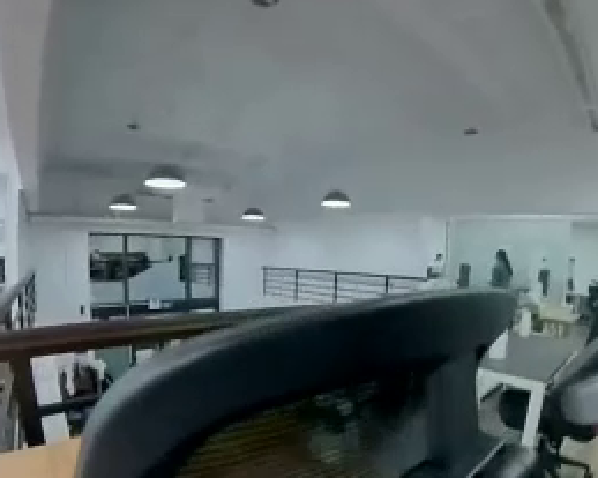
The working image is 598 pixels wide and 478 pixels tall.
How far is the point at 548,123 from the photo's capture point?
451.7 cm

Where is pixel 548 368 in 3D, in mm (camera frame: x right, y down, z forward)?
(1257, 615, 1397)

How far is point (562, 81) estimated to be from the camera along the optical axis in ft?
11.200

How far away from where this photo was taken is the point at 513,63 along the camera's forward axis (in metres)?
3.367

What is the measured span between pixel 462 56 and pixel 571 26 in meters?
1.255

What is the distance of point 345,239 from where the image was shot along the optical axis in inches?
234.55

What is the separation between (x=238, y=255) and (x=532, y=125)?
17.645ft

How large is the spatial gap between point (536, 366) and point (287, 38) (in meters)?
3.718

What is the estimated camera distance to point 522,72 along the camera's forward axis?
3.479 metres

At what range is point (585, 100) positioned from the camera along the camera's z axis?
3410 mm

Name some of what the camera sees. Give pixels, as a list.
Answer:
- mesh backrest (310, 375)

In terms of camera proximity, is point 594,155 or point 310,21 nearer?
point 310,21

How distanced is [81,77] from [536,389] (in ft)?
17.414

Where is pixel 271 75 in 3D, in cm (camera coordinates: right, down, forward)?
(-37.0, -202.3, 430.3)

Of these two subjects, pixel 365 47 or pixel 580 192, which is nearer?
pixel 365 47

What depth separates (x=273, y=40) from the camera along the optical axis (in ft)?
11.845

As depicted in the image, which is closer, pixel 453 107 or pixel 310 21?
pixel 310 21

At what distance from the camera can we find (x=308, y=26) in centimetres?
335.8
